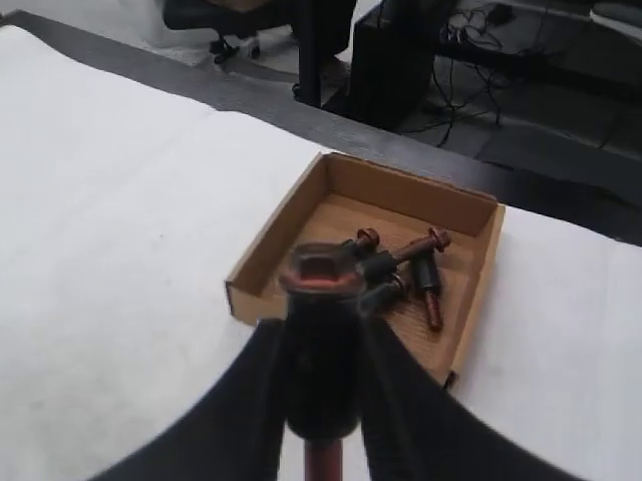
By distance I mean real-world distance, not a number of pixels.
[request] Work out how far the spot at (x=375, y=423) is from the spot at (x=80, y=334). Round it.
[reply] That's roughly 31 centimeters.
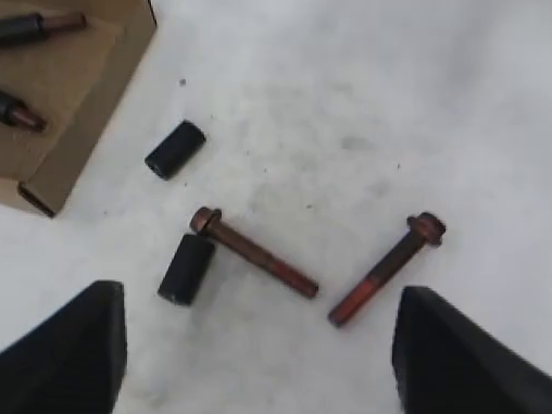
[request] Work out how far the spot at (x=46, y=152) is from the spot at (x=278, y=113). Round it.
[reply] That's roughly 13 centimeters.
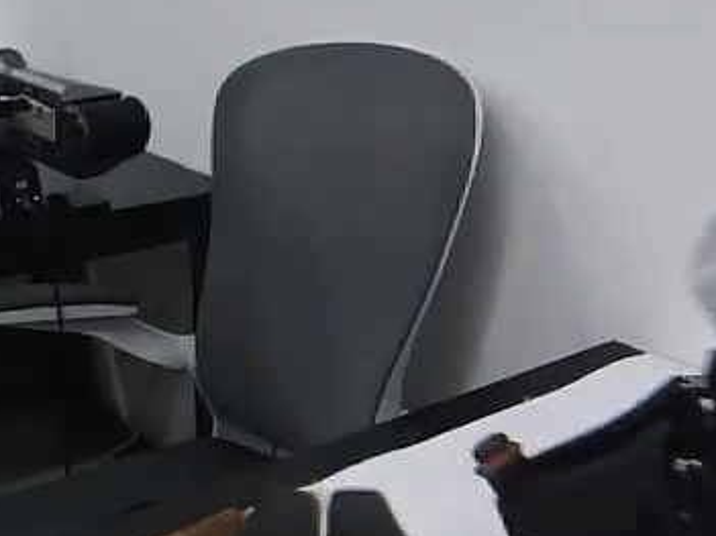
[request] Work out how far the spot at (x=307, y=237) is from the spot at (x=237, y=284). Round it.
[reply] That's roughly 16 centimeters.
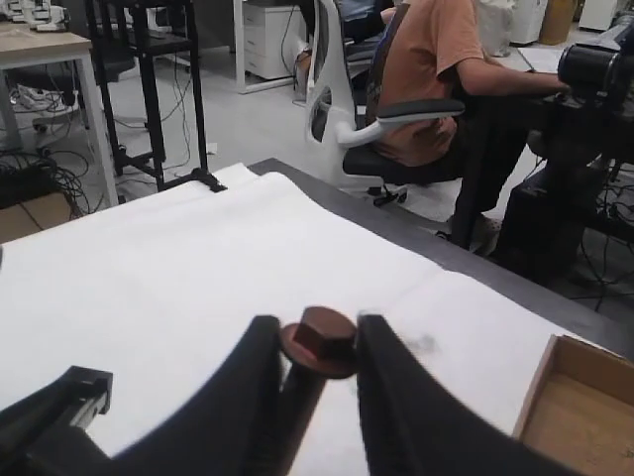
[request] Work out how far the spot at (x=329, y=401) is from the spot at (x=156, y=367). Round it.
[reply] That's roughly 16 centimeters.
